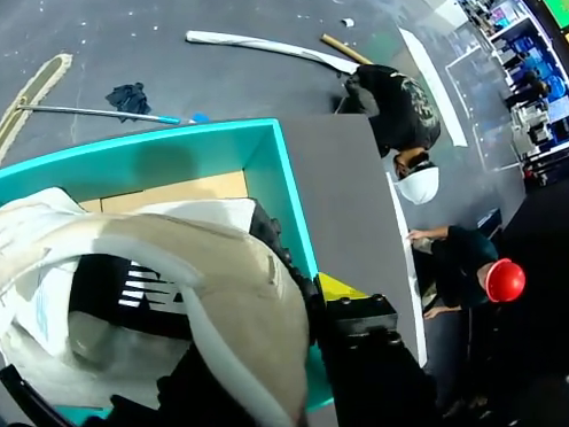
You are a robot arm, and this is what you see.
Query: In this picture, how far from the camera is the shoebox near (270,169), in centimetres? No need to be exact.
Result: About 24 cm.
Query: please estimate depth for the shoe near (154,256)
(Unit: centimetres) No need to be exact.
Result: About 7 cm.
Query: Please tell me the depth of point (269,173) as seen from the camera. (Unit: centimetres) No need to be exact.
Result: About 25 cm.
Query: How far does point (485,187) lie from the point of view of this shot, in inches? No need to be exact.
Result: About 87 in.
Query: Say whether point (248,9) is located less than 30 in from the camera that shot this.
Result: Nope.
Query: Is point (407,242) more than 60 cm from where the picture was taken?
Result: Yep.
